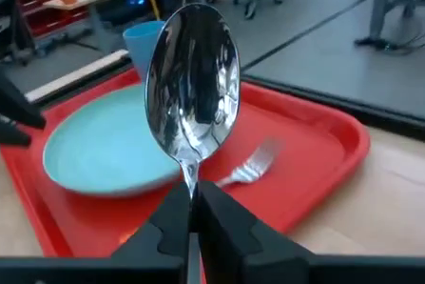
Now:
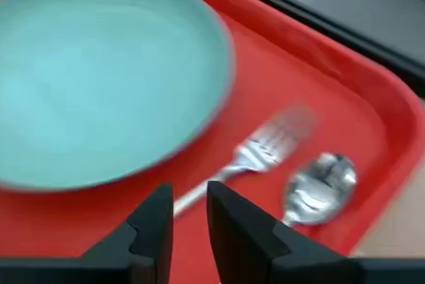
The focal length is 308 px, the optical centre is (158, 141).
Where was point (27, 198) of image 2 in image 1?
[101, 203]
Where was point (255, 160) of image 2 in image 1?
[243, 172]
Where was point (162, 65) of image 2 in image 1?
hidden
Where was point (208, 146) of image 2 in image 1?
[214, 169]
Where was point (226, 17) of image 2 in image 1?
hidden
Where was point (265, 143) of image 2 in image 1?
[251, 162]
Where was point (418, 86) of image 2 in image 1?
[367, 119]
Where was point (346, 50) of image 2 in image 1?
[309, 103]
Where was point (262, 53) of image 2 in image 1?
[256, 115]
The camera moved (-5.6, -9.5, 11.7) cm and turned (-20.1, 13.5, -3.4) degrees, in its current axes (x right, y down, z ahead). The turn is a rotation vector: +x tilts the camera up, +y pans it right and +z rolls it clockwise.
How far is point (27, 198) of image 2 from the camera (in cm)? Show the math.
Match in image 1: (101, 203)
Lens distortion: small
Without the rotation = (101, 203) rotated by (20.1, -13.5, 3.4) degrees = (20, 88)
Parallax in y = 88 - 198 = -110 px
Pixels from centre = 88 - 141 = -53 px
Depth = (focal length * move down - pixels from centre * move ahead) / parallax = (308 * (-9.5) - (-53) * 11.7) / (-110) = (-2926 - (-620.1)) / (-110) = -2305.9 / (-110) = 21.0 cm
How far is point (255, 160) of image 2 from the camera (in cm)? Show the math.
Match in image 1: (243, 172)
Lens distortion: small
Without the rotation = (243, 172) rotated by (20.1, -13.5, 3.4) degrees = (170, 65)
Parallax in y = 65 - 160 = -95 px
Pixels from centre = 65 - 141 = -76 px
Depth = (focal length * move down - pixels from centre * move ahead) / parallax = (308 * (-9.5) - (-76) * 11.7) / (-95) = (-2926 - (-889.2)) / (-95) = -2036.8 / (-95) = 21.4 cm
